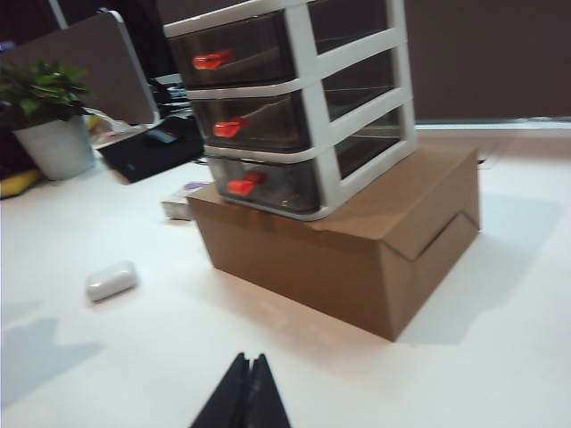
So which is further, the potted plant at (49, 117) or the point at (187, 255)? The potted plant at (49, 117)
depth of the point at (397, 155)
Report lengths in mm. Around 378 mm
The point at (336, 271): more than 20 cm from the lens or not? Yep
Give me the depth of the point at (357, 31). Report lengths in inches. Around 13.1 in
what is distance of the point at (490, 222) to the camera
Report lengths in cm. Around 42.2 cm
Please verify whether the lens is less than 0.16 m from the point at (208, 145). Nope
